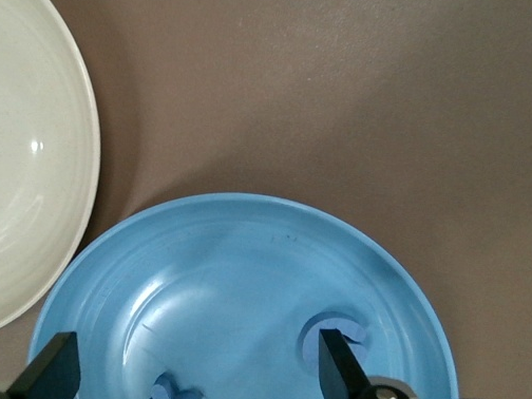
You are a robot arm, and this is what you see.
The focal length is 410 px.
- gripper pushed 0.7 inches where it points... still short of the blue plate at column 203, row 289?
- Yes
